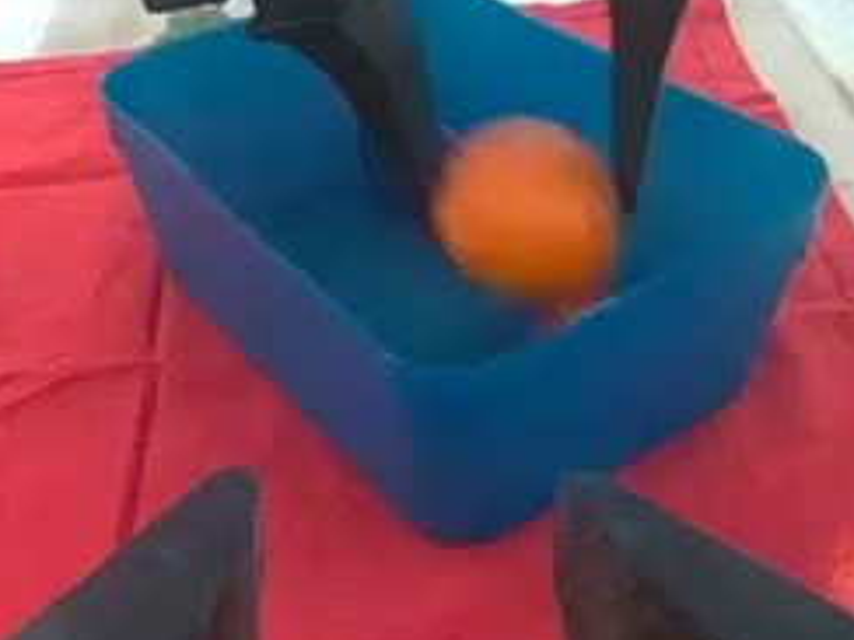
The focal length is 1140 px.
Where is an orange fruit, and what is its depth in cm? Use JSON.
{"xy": [523, 197], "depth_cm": 32.3}
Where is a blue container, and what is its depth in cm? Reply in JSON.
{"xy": [477, 400], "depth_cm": 24.7}
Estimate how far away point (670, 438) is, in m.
0.302
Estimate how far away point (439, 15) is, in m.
0.394
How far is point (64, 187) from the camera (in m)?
0.440
